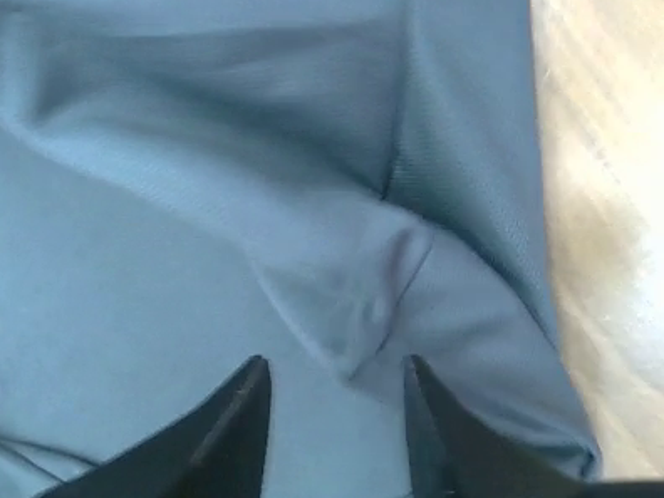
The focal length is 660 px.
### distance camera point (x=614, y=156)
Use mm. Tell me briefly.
The z-distance from the camera to point (x=614, y=156) is 192 mm.

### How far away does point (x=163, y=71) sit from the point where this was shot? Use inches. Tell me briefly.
Looking through the camera, point (x=163, y=71) is about 8.0 in away.

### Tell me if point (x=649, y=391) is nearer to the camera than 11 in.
Yes

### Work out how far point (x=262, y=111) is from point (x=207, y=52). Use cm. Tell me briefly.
The real-world distance between point (x=262, y=111) and point (x=207, y=52) is approximately 2.5 cm.

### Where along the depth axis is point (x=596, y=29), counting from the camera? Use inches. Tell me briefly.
The range from the camera to point (x=596, y=29) is 7.4 in.

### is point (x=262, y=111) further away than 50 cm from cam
No

